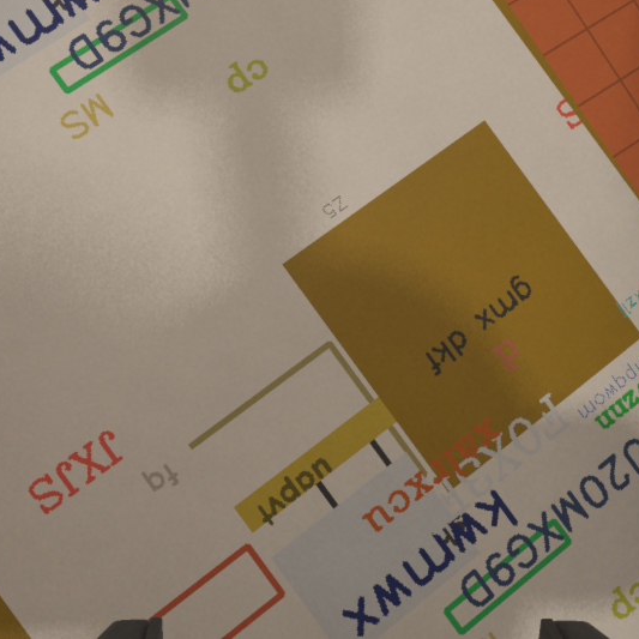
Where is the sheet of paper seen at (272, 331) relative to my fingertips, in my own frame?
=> Left by 1.4 cm, up by 4.0 cm, forward by 4.9 cm.
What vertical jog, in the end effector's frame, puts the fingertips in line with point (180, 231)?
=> Up by 6.1 cm.
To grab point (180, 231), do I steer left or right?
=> Left.
